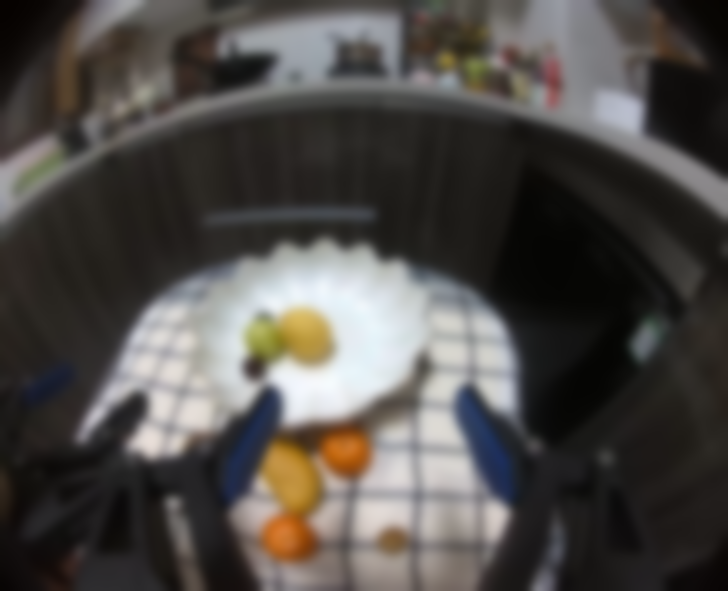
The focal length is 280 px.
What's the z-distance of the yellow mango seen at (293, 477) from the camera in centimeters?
Roughly 21 centimeters.
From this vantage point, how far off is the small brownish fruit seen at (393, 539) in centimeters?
Roughly 18 centimeters.
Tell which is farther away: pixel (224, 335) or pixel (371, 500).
Pixel (224, 335).
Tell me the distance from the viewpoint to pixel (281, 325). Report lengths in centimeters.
Roughly 32 centimeters.
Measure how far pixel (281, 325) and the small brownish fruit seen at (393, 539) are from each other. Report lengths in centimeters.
Roughly 25 centimeters.
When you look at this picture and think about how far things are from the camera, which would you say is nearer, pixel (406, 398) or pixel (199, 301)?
Pixel (406, 398).
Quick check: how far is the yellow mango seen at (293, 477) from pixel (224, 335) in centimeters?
Roughly 20 centimeters.
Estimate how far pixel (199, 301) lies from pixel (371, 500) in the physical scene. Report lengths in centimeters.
Roughly 40 centimeters.
